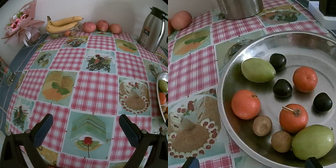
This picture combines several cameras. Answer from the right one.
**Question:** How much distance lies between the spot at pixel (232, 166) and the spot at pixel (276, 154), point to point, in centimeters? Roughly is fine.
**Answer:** ~6 cm.

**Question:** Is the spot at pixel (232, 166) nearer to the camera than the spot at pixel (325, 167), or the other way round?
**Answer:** The spot at pixel (325, 167).

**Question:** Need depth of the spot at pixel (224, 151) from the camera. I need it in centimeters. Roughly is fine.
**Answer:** ~18 cm.

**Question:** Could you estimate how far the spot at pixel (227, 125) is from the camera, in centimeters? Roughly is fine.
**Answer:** ~17 cm.

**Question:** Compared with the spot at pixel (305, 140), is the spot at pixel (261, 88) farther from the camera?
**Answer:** Yes.

